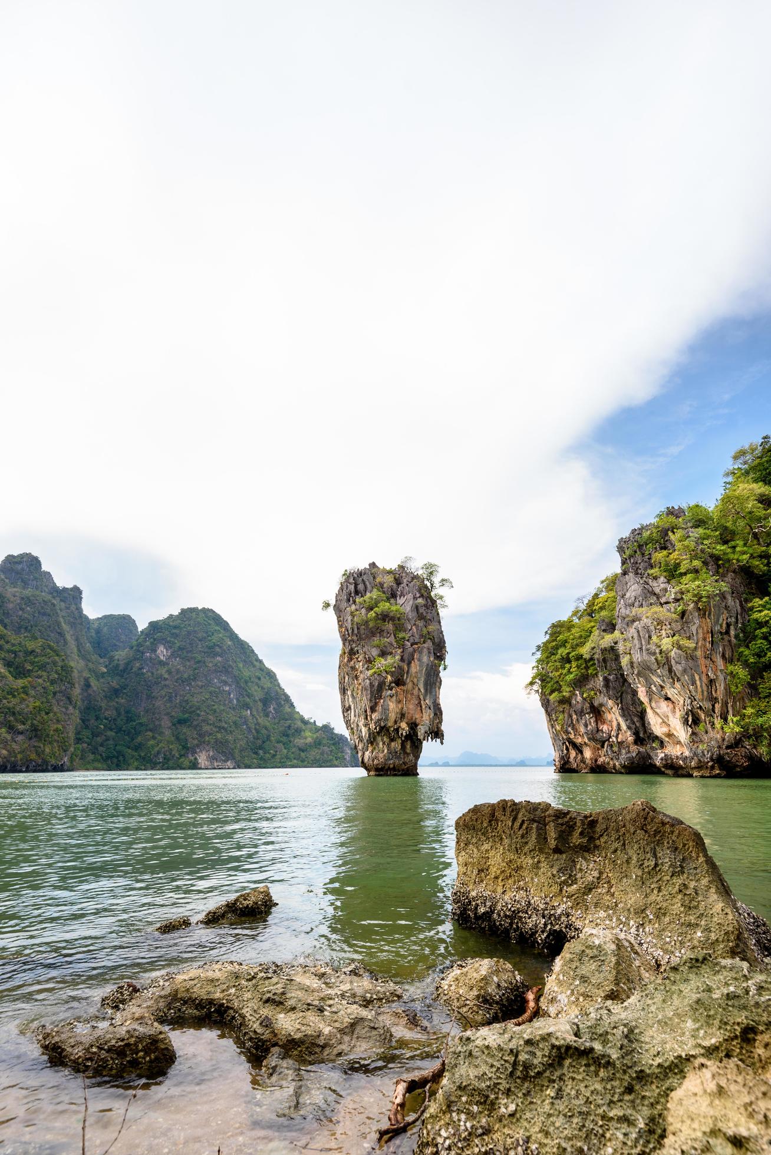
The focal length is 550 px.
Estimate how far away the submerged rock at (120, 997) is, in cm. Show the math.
Edges: (104, 1008), (135, 983)
Physical size ≈ 39.1 cm
Size in the image = √((135 - 104)² + (1008 - 983)²) = 40 px
Depth = focal length · physical size / size in the image = 550 · 39.1 / 40 = 537.6 cm
